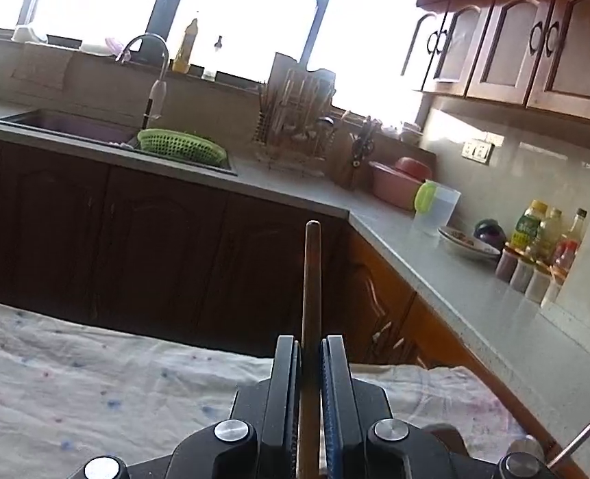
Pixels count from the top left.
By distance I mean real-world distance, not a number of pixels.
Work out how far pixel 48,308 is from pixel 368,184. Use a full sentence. The 3D distance between pixel 48,308 and pixel 368,184 comes to 4.4 ft.
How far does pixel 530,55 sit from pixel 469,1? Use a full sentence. A straight line from pixel 469,1 to pixel 530,55 would be 1.7 ft long.
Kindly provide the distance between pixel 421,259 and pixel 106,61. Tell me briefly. Straight-line distance, pixel 421,259 to pixel 106,61: 4.7 ft.
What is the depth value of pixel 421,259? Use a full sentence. The camera's distance to pixel 421,259 comes out to 3.4 ft.
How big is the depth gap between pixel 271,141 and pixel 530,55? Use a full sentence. The depth gap between pixel 530,55 and the farther pixel 271,141 is 2.1 ft.
